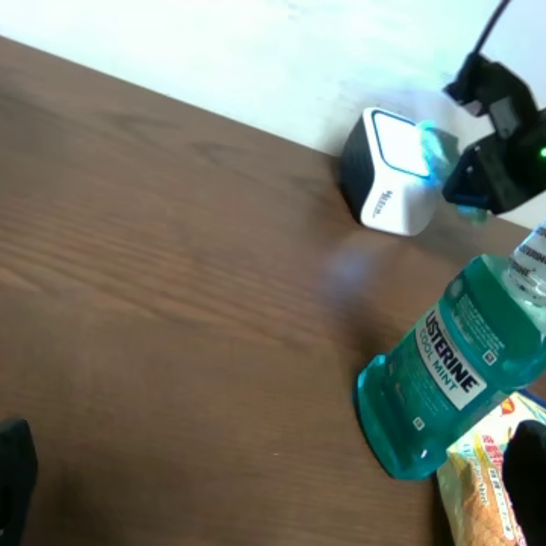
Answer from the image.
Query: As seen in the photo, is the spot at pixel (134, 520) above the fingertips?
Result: no
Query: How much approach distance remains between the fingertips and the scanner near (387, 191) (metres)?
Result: about 0.415 m
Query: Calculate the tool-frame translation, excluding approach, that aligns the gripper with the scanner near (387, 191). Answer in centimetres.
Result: right by 12.1 cm; down by 7.2 cm
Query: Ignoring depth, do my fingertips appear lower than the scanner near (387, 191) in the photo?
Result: yes
